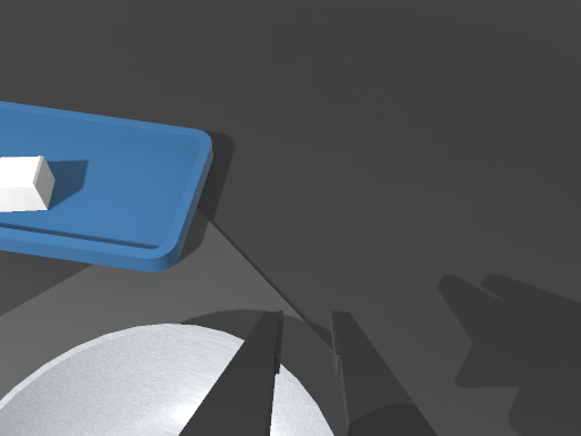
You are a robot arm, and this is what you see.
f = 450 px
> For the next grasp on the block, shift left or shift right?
Left
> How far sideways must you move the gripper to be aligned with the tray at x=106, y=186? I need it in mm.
Left 134mm
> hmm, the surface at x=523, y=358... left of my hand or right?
Right
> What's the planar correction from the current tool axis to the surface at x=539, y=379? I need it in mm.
Right 129mm, down 85mm
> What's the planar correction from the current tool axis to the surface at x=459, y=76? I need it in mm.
Right 145mm, up 69mm
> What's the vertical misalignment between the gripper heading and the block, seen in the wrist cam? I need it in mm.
Up 12mm
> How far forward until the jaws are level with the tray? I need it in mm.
158mm
